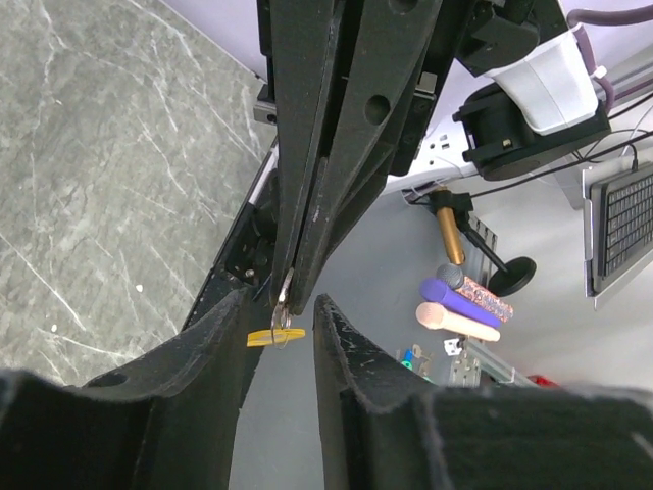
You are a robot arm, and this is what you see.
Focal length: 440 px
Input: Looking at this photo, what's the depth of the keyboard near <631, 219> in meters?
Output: 0.656
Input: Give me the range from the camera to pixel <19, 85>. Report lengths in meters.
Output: 0.527
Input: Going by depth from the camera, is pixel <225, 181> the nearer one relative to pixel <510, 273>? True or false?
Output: true
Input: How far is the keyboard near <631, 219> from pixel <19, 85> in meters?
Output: 0.850
